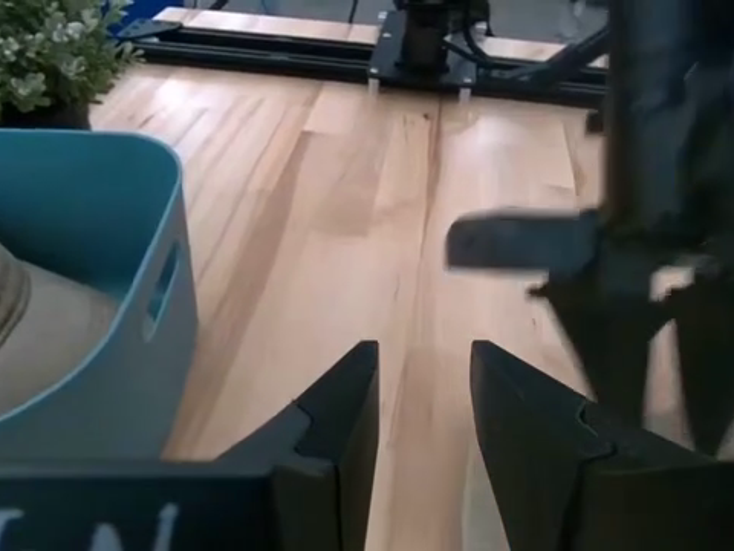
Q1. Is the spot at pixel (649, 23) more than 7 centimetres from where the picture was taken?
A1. yes

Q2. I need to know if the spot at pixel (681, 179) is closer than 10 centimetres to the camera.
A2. no

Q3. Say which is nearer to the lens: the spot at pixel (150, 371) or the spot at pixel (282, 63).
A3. the spot at pixel (150, 371)

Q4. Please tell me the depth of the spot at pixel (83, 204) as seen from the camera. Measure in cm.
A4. approx. 31.2 centimetres

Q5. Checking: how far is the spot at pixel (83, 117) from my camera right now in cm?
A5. approx. 38.4 centimetres

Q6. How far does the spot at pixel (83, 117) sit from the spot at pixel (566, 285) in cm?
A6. approx. 37.5 centimetres

